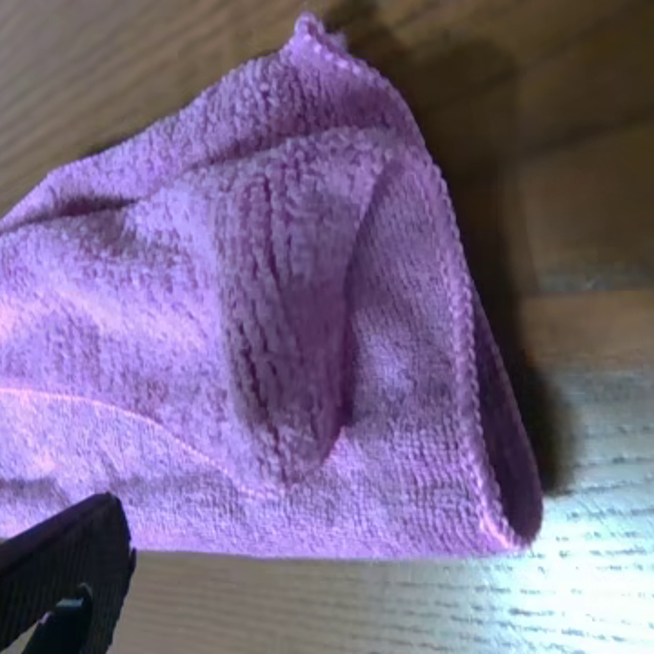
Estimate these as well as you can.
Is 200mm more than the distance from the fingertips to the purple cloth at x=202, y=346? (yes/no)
Yes
